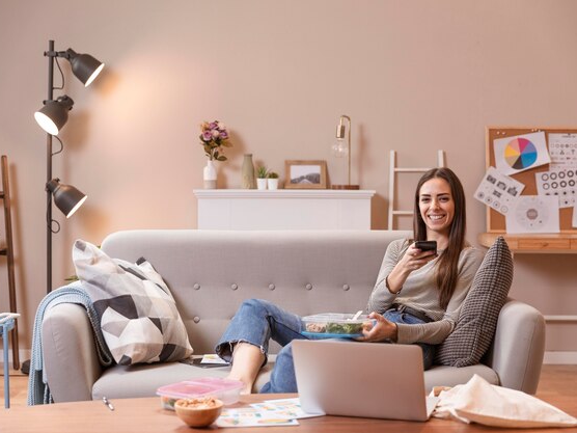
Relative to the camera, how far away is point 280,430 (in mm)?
1601

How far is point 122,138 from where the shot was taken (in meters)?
4.76

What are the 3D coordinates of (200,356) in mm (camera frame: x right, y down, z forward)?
(-318, 508, 2910)

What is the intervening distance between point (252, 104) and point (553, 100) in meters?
1.79

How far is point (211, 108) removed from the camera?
4.75 metres

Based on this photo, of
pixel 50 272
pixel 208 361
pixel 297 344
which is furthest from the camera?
pixel 50 272

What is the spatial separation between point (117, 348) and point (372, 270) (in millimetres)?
1020

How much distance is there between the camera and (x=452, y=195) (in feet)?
9.27

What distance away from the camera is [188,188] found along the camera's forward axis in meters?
4.77

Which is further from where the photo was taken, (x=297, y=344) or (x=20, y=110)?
(x=20, y=110)

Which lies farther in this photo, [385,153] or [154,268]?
[385,153]

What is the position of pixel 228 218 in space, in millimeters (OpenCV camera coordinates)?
(-340, 12, 4573)

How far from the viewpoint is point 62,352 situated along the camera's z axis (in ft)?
8.04

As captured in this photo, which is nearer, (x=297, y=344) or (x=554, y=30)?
(x=297, y=344)

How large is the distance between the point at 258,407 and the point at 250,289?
1.32 m

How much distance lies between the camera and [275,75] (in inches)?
187

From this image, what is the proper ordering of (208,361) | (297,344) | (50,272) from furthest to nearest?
(50,272)
(208,361)
(297,344)

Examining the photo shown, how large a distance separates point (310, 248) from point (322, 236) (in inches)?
2.7

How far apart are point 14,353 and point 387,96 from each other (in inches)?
104

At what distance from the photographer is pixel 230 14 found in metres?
4.74

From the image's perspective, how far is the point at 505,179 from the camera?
15.5 feet

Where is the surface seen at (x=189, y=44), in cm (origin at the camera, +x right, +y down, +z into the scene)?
(-59, -102, 475)

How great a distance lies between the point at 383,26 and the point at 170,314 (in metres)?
2.62
